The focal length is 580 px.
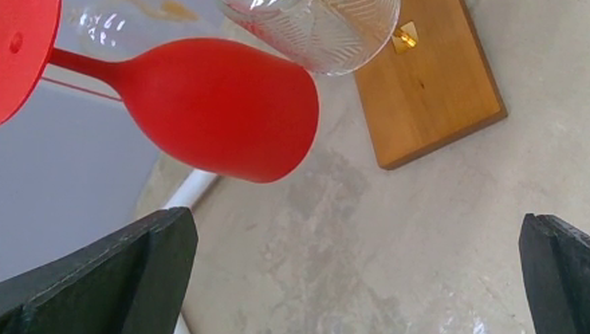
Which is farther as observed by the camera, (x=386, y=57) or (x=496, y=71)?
(x=386, y=57)

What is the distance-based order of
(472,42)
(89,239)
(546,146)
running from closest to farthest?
(546,146)
(472,42)
(89,239)

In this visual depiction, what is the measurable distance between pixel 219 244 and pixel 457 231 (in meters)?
0.28

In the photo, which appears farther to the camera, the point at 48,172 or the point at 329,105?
the point at 48,172

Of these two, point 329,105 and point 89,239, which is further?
point 89,239

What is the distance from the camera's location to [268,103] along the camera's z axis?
1.088 feet

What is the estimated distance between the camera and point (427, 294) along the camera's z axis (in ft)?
1.56

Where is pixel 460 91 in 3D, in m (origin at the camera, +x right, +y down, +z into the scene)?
(0.139, -0.063, 0.465)

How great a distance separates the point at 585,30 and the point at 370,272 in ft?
0.90

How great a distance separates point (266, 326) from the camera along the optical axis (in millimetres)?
578

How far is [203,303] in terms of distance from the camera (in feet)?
2.10

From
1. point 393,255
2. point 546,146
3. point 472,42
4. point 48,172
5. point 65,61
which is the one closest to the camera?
point 65,61

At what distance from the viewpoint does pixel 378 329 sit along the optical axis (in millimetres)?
499

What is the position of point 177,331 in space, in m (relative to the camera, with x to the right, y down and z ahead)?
(-0.115, 0.167, 0.625)

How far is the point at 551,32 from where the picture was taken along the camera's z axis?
1.448 ft

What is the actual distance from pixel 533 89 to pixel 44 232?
54.6 cm

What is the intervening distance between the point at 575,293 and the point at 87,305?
0.283 feet

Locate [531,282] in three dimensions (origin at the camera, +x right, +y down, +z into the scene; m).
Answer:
(0.057, 0.028, 0.134)

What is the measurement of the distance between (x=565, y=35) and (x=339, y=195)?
24.8 centimetres

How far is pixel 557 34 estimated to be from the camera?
17.23 inches

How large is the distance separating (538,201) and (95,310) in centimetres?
39.0

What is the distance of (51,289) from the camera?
9.8cm

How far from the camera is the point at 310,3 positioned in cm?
24.6
